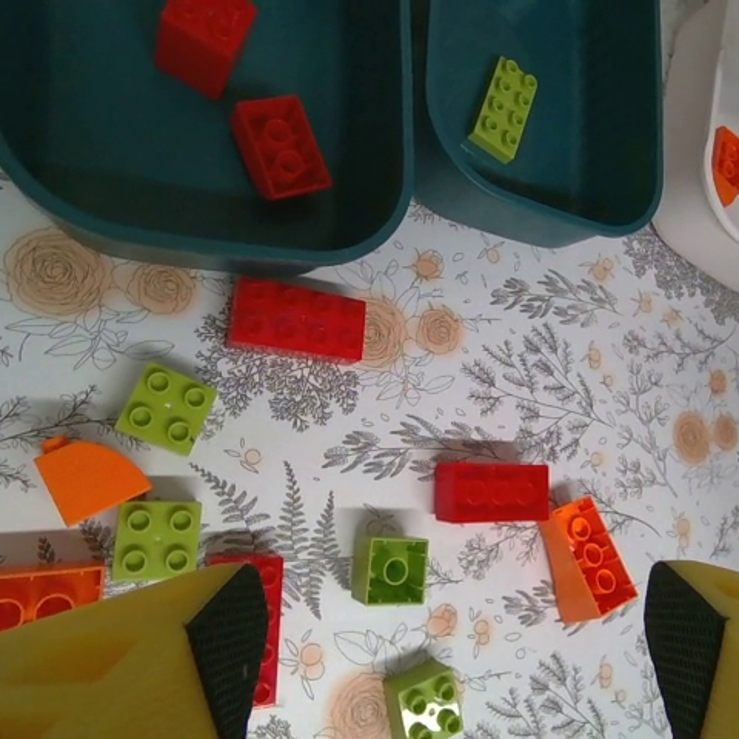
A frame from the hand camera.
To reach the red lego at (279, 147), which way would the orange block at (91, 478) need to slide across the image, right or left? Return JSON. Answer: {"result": "right"}
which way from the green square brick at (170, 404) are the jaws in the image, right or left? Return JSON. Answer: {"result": "right"}
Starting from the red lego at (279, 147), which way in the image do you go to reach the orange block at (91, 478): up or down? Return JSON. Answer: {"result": "down"}
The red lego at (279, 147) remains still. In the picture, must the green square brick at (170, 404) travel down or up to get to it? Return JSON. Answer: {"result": "up"}
